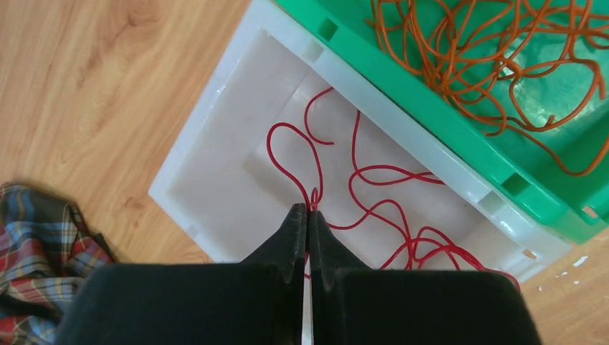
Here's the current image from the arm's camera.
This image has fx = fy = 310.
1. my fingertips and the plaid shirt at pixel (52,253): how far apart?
299 mm
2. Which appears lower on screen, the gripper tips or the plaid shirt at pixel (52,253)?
the plaid shirt at pixel (52,253)
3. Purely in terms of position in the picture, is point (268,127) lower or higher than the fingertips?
higher
